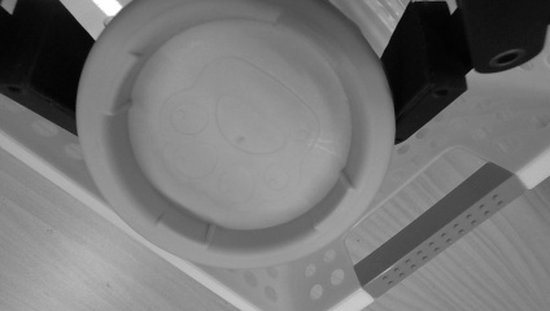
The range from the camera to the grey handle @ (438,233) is 120 millimeters.
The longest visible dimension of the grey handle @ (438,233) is 78 millimeters.
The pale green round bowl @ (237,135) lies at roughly 72 millimeters from the camera.
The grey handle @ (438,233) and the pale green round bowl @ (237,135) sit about 100 millimeters from each other.
